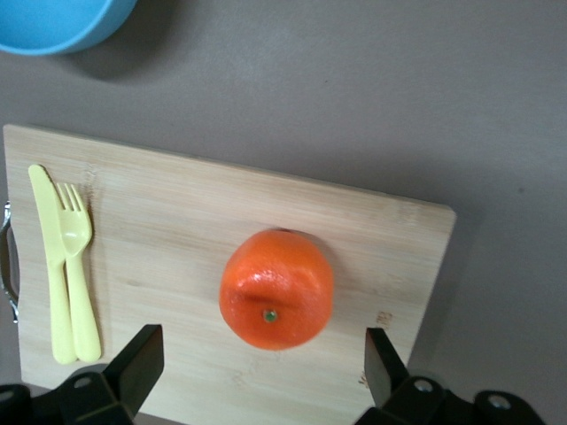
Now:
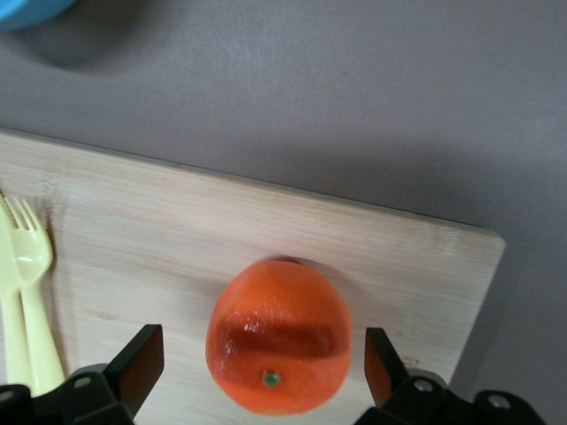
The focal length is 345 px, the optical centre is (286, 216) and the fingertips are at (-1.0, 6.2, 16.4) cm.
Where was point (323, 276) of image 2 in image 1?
[312, 243]
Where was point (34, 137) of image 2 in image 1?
[79, 135]
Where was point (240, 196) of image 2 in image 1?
[245, 180]
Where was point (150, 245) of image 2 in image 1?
[171, 222]
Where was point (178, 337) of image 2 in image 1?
[194, 300]
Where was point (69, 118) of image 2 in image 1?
[106, 119]
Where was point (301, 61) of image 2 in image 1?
[292, 73]
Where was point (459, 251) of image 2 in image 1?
[420, 222]
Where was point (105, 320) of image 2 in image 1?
[133, 286]
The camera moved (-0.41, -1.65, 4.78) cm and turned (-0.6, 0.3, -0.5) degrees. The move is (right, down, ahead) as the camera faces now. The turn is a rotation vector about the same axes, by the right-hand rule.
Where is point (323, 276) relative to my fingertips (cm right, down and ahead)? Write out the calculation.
In image 1: (312, 243)
Lens distortion: small
Without the rotation = (312, 243) rotated by (0.6, -0.3, 0.5) degrees = (310, 240)
Shift in y = 240 − 276 = -36 px
Pixels from centre = 240 − 216 = 24 px
Depth = (focal length × move down − pixels from centre × move ahead) / shift = (345 × (-1.65) − 24 × 4.78) / (-36) = (-569.25 − 114.72) / (-36) = -683.97 / (-36) = 19.0 cm
Right of the camera = (x − centre x) × depth / focal length = (323 − 286) × 19.0 / 345 = 2.0 cm
Down from the camera = (y − centre y) × depth / focal length = (276 − 216) × 19.0 / 345 = 3.3 cm
Offset = (right, down, depth) − fingertips = (2.0, 3.3, 19.0) − (-1.0, 6.2, 16.4) = (3.0, -2.9, 2.6) cm
Is that point where the fingertips would close? no
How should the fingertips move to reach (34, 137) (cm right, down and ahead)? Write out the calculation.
In image 1: (79, 135)
Lens distortion: small
Without the rotation = (79, 135) rotated by (0.6, -0.3, 0.5) degrees = (77, 129)
Shift in x = 77 − 34 = 43 px
Pixels from centre = 77 − 286 = -209 px
Depth = (focal length × move right − pixels from centre × move ahead) / shift = (345 × (-0.41) − (-209) × 4.78) / 43 = (-141.45 − (-999.02)) / 43 = 857.57 / 43 = 19.9 cm
Right of the camera ≈ -14.7 cm
Down from the camera ≈ -4.6 cm
Offset = (right, down, depth) − fingertips = (-14.7, -4.6, 19.9) − (-1.0, 6.2, 16.4) = (-13.7, -10.8, 3.5) cm
Is that point where the fingertips would close? no
